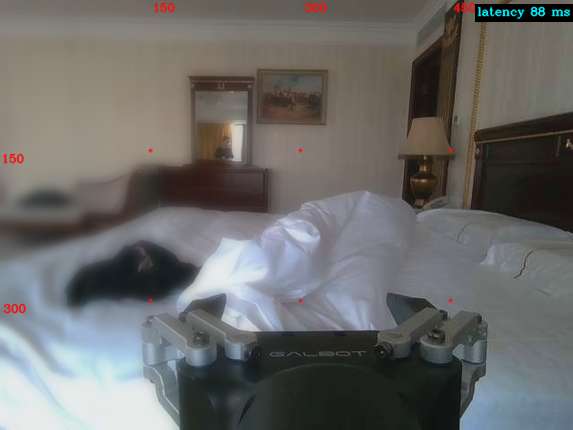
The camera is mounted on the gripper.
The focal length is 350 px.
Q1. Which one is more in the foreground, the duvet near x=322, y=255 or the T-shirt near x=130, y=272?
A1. The duvet.

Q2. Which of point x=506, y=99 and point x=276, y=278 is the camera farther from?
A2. Point x=506, y=99.

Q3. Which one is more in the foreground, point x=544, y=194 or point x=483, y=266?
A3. Point x=483, y=266.

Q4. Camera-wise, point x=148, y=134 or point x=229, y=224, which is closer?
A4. Point x=229, y=224.

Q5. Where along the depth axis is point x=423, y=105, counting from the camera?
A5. 3.82 m.

